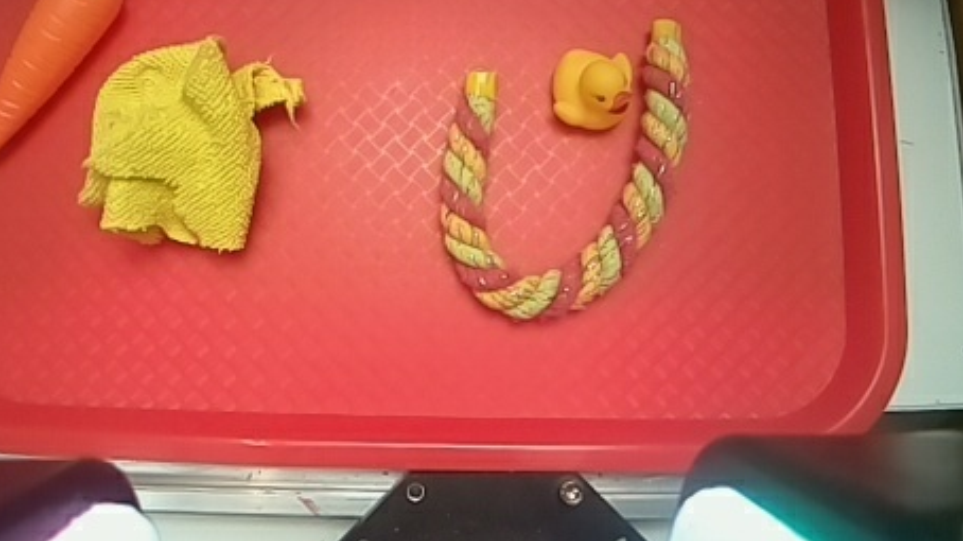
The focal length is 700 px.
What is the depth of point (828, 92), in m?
0.296
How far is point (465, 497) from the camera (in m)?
0.268
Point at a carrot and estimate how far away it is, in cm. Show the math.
Location: (51, 49)
Opposite edges: (29, 11), (89, 51)
Size in the image = sqrt((89 - 29)**2 + (51 - 11)**2) = 72 px
Real size ~ 2.8 cm
Distance = focal length * real size / size in the image = 700 * 2.8 / 72 = 27.2 cm
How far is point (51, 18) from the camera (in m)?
0.278
